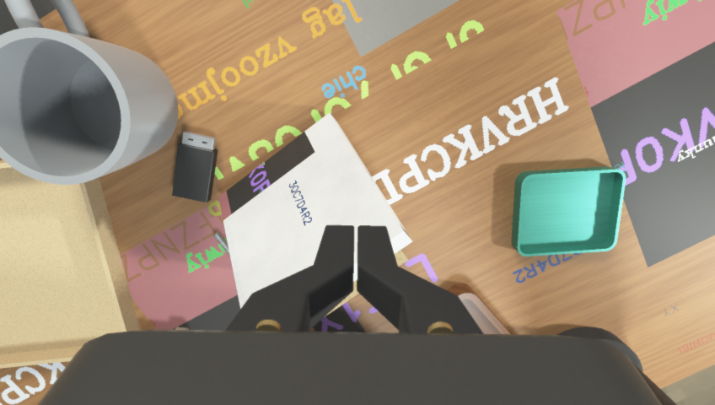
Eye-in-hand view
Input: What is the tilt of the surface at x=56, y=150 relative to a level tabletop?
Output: 89°
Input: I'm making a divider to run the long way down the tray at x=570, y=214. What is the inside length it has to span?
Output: 72 mm
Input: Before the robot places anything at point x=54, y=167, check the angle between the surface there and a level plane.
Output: 90°
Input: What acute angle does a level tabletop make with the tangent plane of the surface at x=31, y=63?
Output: 89°
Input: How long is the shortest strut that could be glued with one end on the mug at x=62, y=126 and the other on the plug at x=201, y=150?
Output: 7 mm
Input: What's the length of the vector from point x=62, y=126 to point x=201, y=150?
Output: 84 mm
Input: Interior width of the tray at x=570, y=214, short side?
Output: 59 mm
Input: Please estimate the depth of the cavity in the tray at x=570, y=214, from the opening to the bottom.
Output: 9 mm
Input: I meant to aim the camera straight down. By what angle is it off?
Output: 16°
